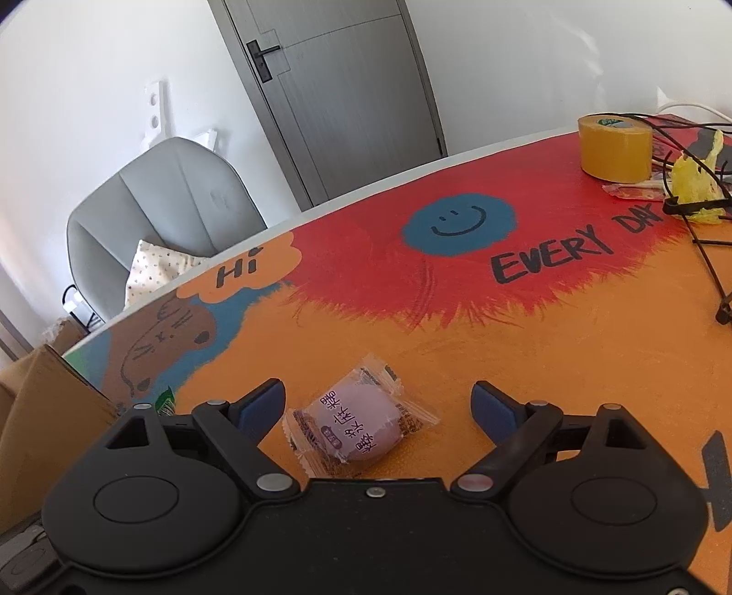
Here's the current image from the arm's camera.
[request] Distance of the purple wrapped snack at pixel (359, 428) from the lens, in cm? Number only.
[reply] 13.8
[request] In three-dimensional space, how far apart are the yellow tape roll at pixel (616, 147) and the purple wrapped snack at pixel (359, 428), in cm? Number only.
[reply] 30.3
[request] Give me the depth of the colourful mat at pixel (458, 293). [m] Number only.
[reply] 0.211
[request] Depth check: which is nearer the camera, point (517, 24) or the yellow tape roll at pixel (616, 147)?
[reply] yellow tape roll at pixel (616, 147)
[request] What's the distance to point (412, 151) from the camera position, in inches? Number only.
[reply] 67.7
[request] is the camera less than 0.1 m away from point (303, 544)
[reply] yes
